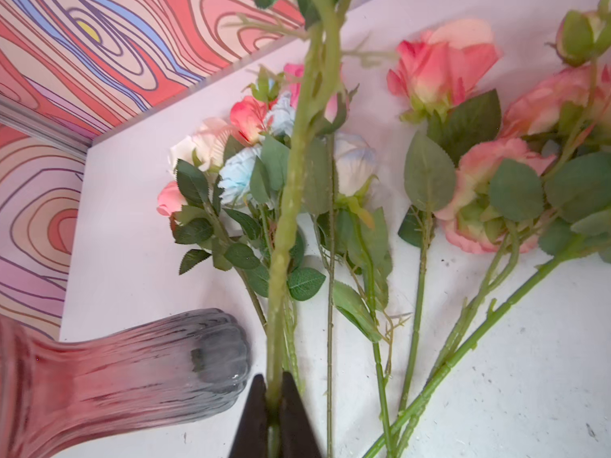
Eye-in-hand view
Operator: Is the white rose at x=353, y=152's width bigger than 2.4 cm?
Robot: Yep
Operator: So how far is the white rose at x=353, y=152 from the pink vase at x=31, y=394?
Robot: Roughly 26.2 cm
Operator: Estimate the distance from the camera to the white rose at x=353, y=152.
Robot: Roughly 24.0 cm
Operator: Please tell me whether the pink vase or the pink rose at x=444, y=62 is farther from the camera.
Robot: The pink rose
